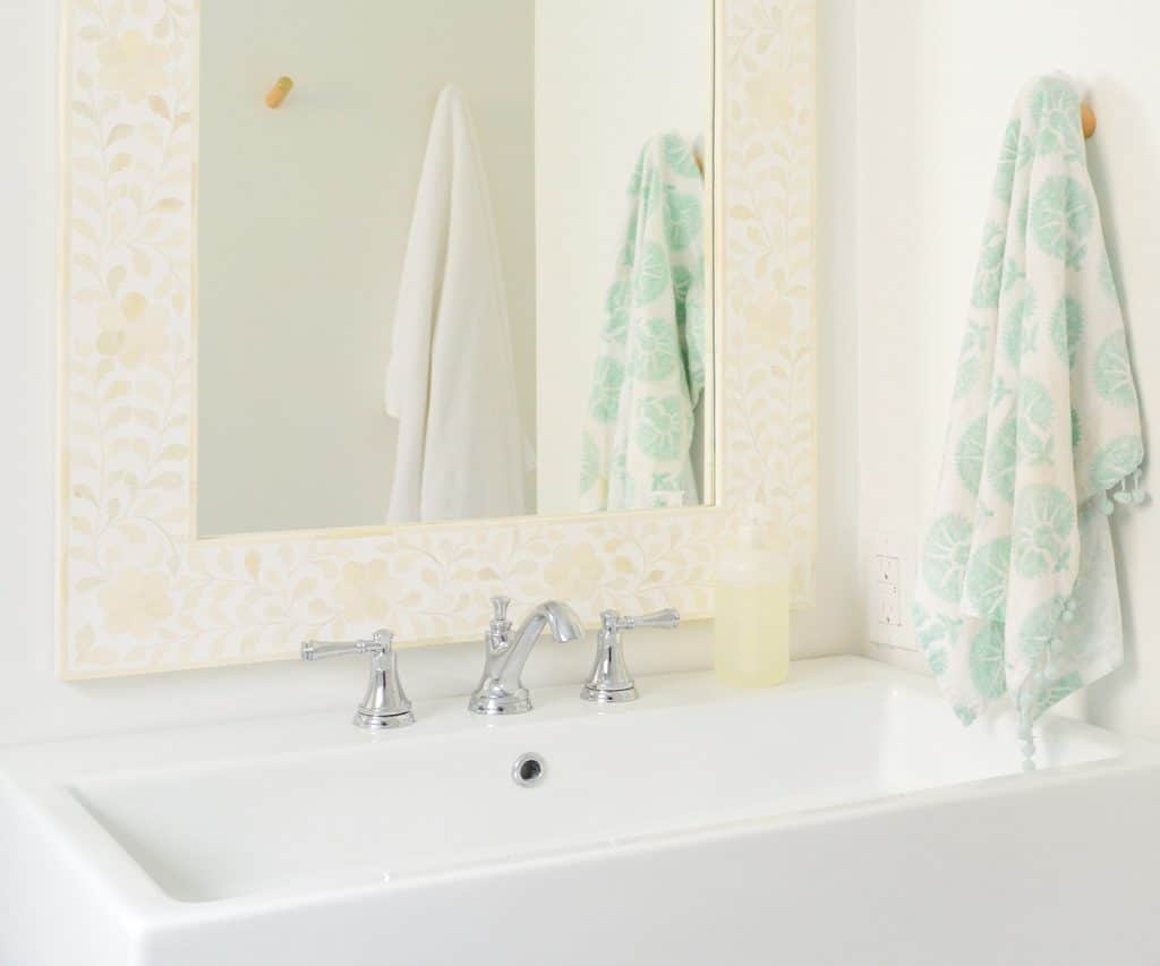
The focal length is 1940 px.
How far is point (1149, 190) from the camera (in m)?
1.667
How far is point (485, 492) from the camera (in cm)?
179.6
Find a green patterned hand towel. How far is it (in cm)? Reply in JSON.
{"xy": [1034, 442], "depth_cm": 166.3}
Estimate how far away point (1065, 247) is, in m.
1.681
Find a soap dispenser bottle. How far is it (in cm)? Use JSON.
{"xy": [753, 606], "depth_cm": 184.2}
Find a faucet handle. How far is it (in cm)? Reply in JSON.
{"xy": [380, 682], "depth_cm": 169.7}
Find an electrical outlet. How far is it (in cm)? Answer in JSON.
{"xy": [886, 593], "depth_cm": 198.1}
